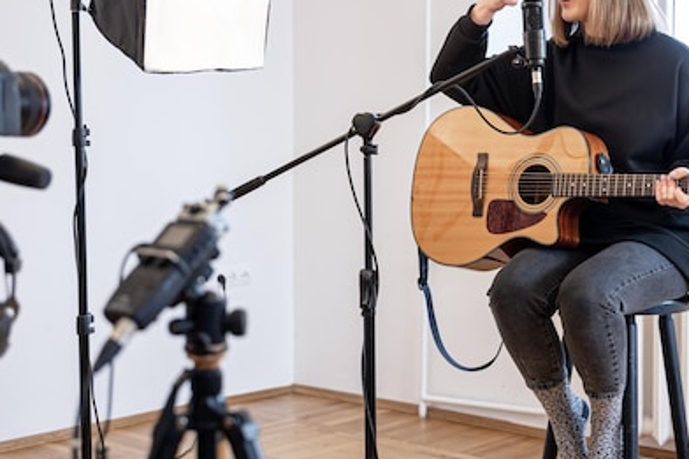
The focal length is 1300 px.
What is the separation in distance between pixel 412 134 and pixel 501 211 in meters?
1.73

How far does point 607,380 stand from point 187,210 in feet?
4.06

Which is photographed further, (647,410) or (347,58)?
(347,58)

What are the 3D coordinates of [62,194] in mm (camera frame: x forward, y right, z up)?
(4052, -869, 109)

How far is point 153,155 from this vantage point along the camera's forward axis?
4357 mm

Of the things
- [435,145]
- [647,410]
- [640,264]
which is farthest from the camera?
[647,410]

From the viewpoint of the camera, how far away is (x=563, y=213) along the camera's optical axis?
8.55 ft

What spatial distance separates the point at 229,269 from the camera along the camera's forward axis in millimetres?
4629

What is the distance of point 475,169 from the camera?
278 centimetres

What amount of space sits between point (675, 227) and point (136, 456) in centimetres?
201

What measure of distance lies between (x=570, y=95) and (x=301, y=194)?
220 centimetres

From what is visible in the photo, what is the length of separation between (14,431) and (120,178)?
862mm

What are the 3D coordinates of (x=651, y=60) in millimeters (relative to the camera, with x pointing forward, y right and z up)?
(2650, 636, 350)

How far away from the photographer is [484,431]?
424 centimetres

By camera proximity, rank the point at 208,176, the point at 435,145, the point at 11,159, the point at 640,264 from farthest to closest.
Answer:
1. the point at 208,176
2. the point at 435,145
3. the point at 640,264
4. the point at 11,159

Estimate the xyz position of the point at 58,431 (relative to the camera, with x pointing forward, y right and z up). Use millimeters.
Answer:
(4116, -889, -630)

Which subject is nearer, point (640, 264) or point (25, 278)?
point (640, 264)

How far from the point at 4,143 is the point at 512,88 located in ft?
5.65

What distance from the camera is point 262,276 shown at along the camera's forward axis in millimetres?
4753

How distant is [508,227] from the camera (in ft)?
8.85

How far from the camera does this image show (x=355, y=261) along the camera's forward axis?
4.61 meters

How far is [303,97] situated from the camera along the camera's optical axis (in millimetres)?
4770

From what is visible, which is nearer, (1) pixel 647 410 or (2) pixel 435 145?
(2) pixel 435 145
